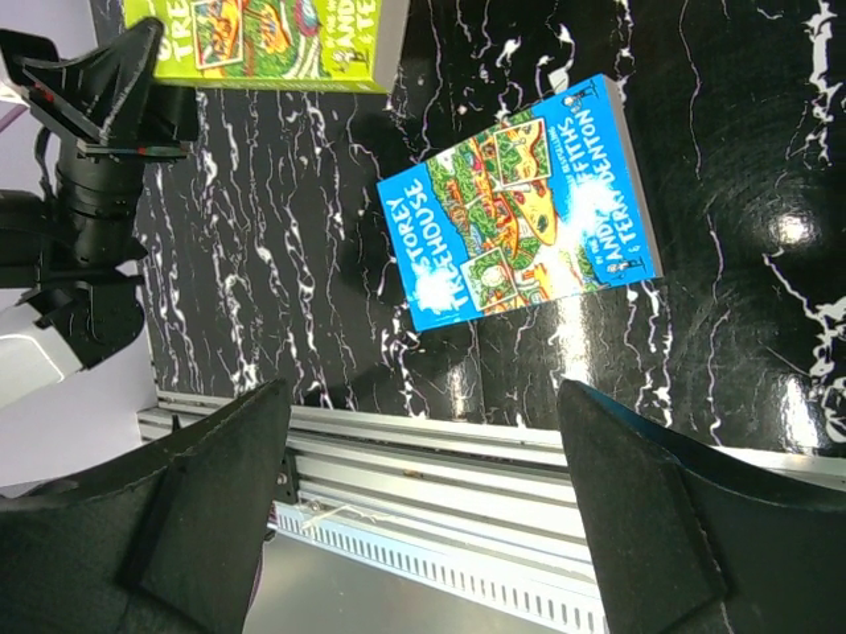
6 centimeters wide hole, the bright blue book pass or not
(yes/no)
No

